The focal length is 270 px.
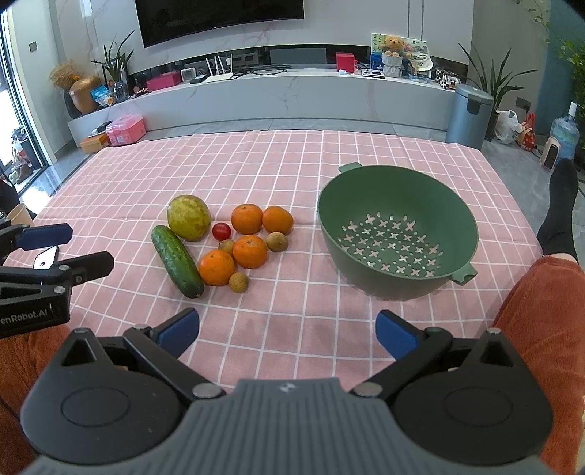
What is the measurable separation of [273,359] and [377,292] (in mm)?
130

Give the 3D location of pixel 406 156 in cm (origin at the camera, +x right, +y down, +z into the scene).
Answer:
(25.3, -19.3, 52.8)

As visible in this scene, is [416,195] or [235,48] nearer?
[416,195]

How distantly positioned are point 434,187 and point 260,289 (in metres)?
0.267

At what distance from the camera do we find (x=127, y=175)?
0.568 metres

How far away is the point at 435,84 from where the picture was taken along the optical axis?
4.514 ft

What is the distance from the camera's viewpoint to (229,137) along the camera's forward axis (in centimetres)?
63.5

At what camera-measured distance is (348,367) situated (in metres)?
0.257

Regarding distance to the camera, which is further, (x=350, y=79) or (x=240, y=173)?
(x=350, y=79)

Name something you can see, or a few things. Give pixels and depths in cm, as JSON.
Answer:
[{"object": "glossy cherry tomato", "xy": [221, 231], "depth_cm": 37.9}, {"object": "bumpy dark cucumber", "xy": [177, 261], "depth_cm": 32.3}, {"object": "matte green plastic colander", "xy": [397, 205], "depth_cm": 37.9}, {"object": "pink checked cloth", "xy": [293, 164], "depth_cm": 51.8}]

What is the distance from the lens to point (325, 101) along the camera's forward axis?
1.557 metres

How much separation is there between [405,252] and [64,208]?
749mm

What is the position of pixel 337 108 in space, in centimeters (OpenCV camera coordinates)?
(31.3, -88.5, 158.4)

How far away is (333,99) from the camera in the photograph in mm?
1542

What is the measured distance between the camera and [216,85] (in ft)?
5.055

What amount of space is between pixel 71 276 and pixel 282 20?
1.952 m

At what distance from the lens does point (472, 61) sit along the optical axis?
1.247 meters

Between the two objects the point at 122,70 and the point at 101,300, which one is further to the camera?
the point at 122,70
